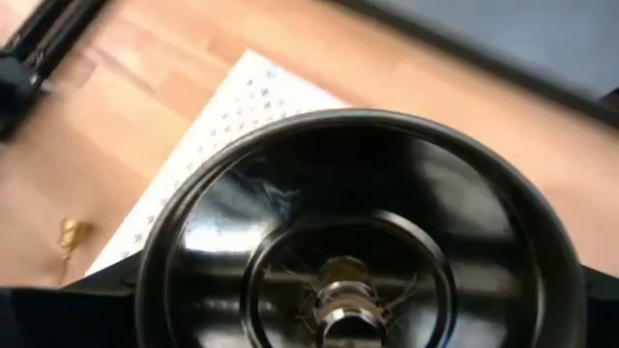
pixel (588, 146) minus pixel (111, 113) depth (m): -0.091
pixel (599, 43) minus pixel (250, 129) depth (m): 0.129
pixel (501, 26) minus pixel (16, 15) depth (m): -0.095
